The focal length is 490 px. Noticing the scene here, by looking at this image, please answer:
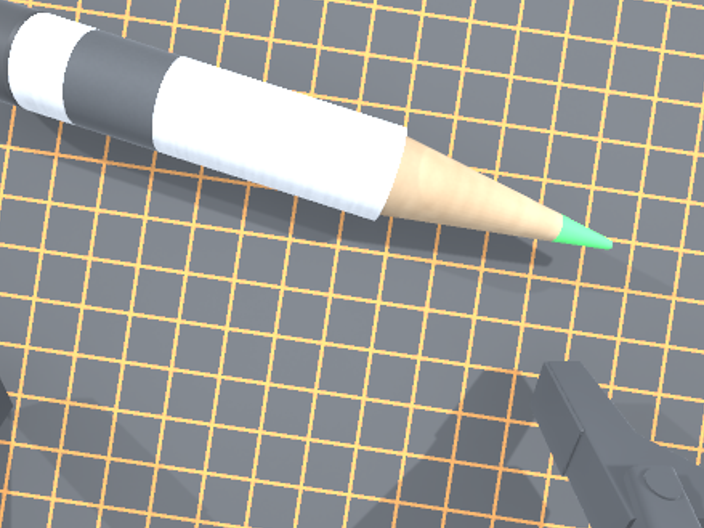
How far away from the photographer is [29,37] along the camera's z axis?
0.08 m

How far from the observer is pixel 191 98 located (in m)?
0.08

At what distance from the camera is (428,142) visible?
106mm

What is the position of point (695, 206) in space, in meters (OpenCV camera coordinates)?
(0.073, -0.013, 0.111)

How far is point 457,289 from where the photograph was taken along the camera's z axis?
108 millimetres

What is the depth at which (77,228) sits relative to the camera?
10.0 centimetres

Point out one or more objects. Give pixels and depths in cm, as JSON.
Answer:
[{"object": "marker", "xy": [230, 122], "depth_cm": 8.3}]

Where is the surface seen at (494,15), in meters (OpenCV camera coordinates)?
(0.030, -0.053, 0.105)

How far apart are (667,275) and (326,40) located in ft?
0.29

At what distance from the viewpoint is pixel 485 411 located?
0.11 metres

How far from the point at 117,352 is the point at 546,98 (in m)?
0.11

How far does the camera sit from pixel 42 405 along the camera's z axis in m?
0.10

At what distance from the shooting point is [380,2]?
0.336ft
